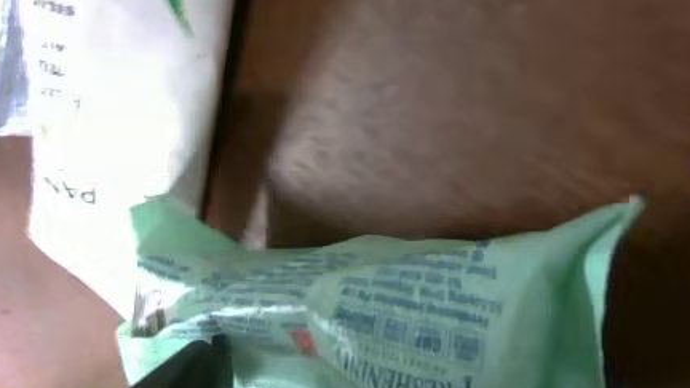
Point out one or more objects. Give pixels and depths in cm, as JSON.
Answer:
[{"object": "green packet", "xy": [390, 344], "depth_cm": 8.0}]

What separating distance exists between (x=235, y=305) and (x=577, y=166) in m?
0.066

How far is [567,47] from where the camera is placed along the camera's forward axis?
86 mm

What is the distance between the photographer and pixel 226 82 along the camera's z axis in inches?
5.75

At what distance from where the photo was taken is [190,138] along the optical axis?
0.133m

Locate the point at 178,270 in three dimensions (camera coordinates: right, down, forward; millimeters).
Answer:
(-35, 16, 111)

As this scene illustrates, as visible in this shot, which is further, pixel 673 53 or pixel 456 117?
pixel 456 117

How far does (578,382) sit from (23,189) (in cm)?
26.5

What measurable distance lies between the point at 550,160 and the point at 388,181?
3.6 centimetres

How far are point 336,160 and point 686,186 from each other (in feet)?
0.238

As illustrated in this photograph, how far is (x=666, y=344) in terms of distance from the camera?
84mm

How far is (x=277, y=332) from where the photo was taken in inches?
3.62

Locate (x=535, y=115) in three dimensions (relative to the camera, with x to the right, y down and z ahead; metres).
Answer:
(0.035, -0.014, 0.092)

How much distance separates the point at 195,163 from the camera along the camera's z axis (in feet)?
0.456

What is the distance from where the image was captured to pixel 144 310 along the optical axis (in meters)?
0.114

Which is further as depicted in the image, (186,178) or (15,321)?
(15,321)

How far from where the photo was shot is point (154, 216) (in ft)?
0.402

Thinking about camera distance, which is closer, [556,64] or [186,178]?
[556,64]
